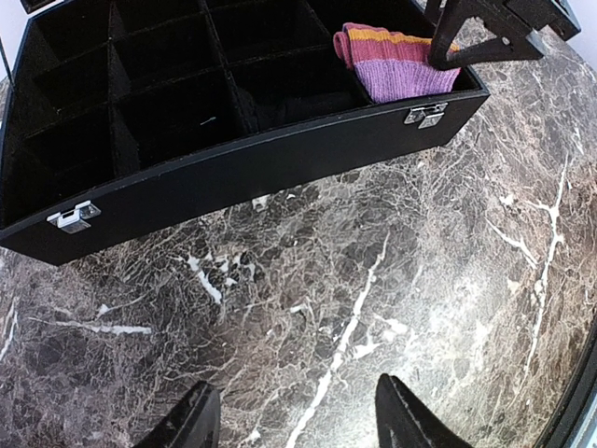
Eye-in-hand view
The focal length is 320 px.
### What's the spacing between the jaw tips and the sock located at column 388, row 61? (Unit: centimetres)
~20.4cm

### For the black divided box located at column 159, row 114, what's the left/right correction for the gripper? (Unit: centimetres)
left: 10.2cm

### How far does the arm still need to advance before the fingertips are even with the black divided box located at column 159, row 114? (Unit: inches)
~6.8in

